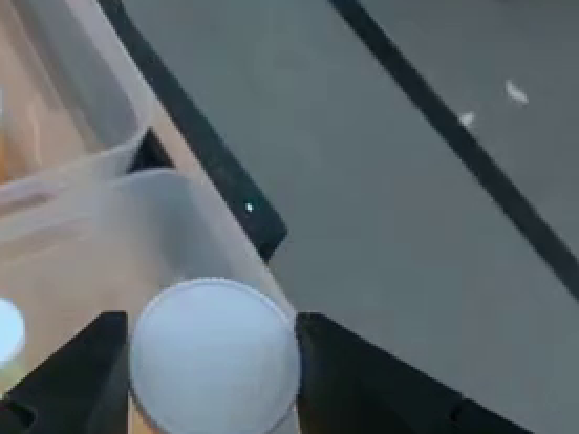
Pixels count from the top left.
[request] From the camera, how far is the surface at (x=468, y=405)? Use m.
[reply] 0.078
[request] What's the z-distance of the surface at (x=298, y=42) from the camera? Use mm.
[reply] 1499
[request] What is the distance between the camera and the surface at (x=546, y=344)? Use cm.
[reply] 132.1
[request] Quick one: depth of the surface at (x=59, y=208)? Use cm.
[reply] 24.4
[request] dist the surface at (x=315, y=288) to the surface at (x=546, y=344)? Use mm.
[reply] 433
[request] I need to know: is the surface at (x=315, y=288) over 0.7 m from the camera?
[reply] Yes
